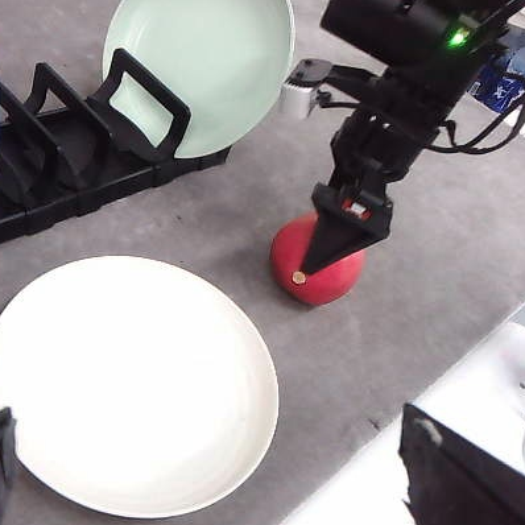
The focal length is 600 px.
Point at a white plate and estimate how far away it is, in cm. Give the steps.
Position in the image: (132, 380)
Edges: (66, 264), (201, 508)
Span in the image = sqrt((201 - 66)^2 + (508 - 264)^2) = 279 px
True span: about 20.1 cm
Depth = focal length * true span / span in the image = 600 * 20.1 / 279 = 43.2 cm
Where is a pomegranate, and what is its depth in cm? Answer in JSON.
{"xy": [333, 280], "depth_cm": 50.4}
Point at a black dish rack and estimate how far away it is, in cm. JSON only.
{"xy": [54, 176], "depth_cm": 48.0}
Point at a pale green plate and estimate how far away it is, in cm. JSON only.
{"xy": [199, 52], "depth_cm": 59.9}
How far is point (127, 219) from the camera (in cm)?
54.3
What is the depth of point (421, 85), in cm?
39.1
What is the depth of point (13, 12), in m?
0.703
